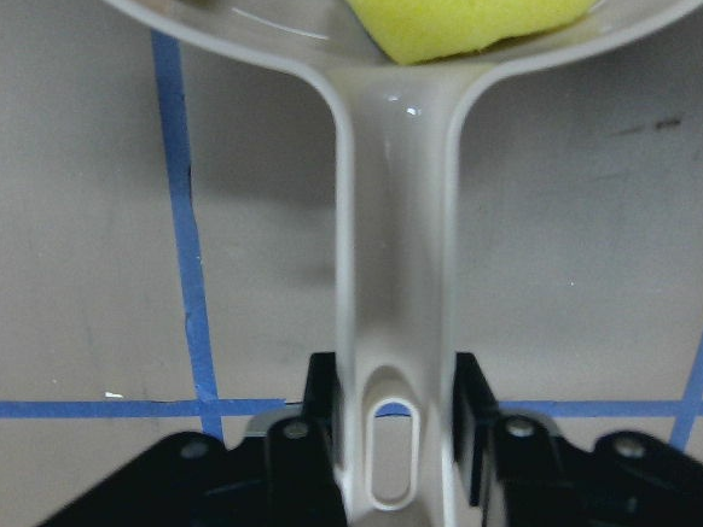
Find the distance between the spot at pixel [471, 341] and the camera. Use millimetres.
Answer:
Approx. 253 mm
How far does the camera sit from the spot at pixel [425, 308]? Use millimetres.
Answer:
Approx. 157 mm
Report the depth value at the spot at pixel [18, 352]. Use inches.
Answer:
Approx. 9.8 in
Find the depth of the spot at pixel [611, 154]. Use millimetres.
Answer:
Approx. 227 mm
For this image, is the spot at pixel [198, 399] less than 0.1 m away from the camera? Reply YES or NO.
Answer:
NO
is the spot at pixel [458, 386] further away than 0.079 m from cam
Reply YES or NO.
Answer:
YES
